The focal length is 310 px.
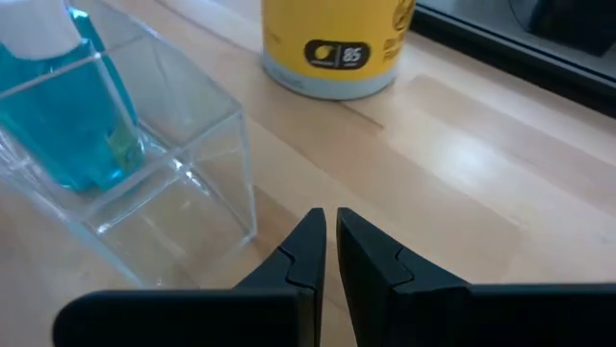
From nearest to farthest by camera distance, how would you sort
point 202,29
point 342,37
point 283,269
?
point 283,269
point 342,37
point 202,29

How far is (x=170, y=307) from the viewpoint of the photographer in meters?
0.034

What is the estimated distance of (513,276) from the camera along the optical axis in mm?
150

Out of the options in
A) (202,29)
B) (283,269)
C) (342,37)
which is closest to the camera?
(283,269)

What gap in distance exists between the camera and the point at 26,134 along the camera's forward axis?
13.2 cm

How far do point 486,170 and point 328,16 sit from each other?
0.428ft

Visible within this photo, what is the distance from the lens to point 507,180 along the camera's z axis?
0.186m

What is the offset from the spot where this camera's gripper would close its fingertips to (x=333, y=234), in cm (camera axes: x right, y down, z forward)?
(0.3, 1.3, 4.9)

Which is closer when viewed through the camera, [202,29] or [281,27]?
[281,27]

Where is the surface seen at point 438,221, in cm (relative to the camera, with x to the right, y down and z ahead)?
(7.0, 2.6, 16.7)

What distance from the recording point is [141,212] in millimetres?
160

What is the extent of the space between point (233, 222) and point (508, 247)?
0.141 m

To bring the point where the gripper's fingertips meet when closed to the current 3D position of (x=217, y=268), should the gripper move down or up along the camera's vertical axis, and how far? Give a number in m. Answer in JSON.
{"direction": "down", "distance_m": 0.026}

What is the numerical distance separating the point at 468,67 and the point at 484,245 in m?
0.166

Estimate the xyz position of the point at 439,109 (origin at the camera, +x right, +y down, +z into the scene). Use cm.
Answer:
(9.6, -4.4, 22.4)

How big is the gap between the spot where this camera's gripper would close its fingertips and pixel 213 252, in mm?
71

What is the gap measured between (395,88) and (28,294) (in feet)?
0.792

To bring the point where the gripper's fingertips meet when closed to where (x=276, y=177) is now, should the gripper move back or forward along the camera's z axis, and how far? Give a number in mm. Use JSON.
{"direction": "forward", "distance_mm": 70}

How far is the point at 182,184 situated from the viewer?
0.566ft

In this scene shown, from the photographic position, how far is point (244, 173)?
0.177 metres

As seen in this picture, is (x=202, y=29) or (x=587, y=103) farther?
(x=202, y=29)

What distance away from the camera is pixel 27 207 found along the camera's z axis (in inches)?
6.27

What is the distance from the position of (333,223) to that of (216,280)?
63 mm

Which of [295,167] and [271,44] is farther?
[271,44]

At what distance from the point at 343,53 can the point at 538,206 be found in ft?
0.467

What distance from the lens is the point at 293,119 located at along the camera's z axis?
0.210 meters

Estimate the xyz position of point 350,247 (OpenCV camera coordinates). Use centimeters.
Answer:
(1.2, 2.1, 8.7)
